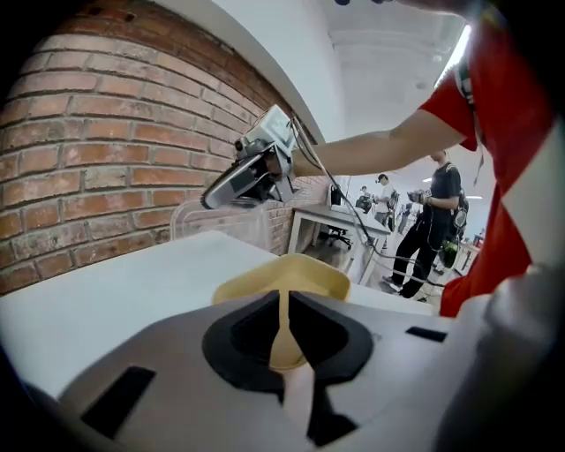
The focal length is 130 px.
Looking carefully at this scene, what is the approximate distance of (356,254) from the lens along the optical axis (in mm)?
2164

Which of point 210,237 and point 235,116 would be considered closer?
point 210,237

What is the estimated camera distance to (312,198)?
168.8cm

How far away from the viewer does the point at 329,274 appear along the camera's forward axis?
204mm

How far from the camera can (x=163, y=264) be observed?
0.676 feet

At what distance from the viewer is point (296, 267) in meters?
0.24

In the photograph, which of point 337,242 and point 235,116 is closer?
point 235,116

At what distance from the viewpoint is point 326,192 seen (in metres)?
2.49

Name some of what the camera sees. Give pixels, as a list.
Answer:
- clear lid (221, 229)

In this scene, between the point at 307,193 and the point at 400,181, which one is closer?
the point at 307,193

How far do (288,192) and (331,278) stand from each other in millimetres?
172

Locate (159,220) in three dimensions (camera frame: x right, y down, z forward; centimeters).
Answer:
(-38.0, -1.8, 32.1)

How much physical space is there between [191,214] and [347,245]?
279.9cm

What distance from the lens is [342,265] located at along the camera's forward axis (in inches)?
73.20

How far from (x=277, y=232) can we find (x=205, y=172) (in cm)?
71.4

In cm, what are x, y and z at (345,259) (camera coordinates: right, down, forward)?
(101.4, 54.1, 204.7)

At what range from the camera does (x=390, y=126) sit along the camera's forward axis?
2022 mm

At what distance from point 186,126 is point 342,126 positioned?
257.0cm
